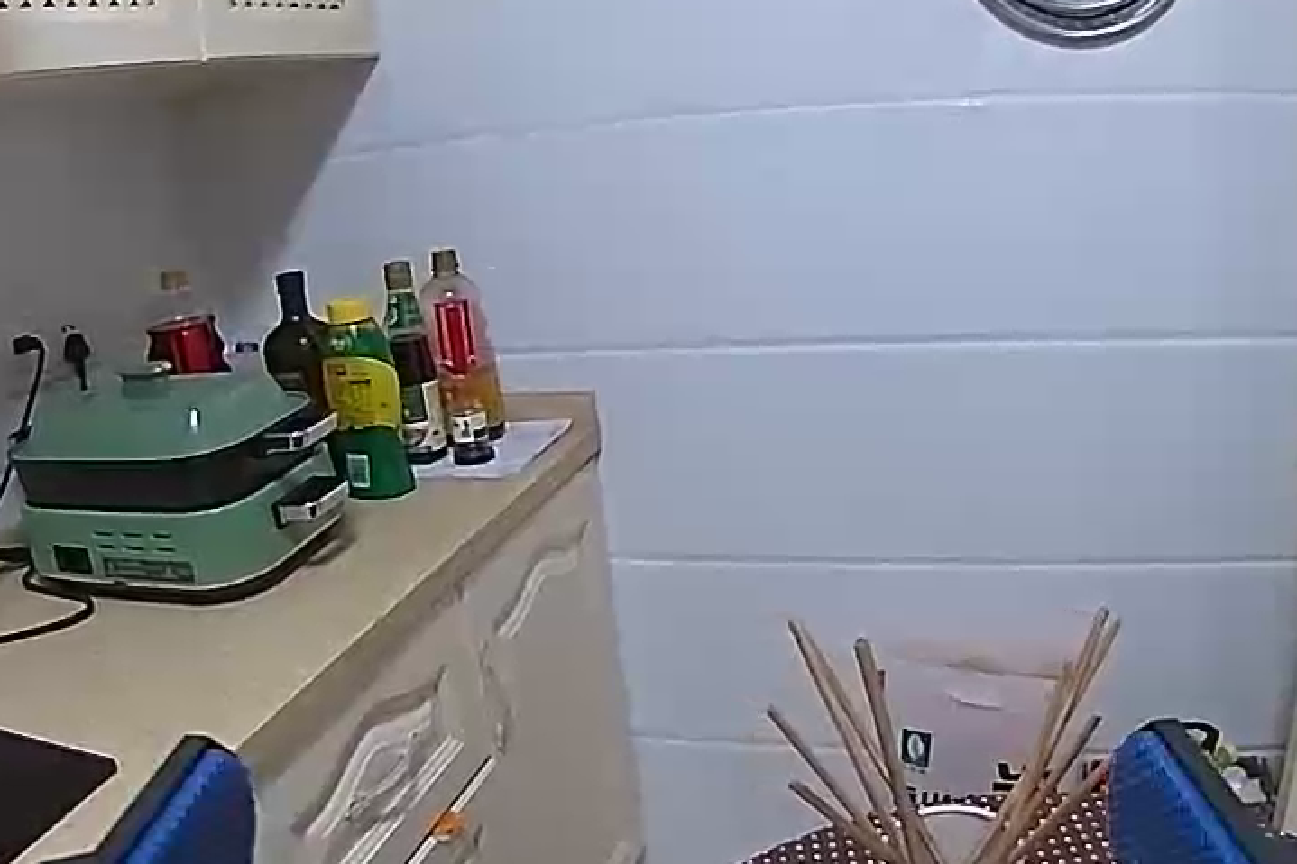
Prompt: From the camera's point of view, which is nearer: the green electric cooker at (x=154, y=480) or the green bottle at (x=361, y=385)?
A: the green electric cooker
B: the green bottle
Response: A

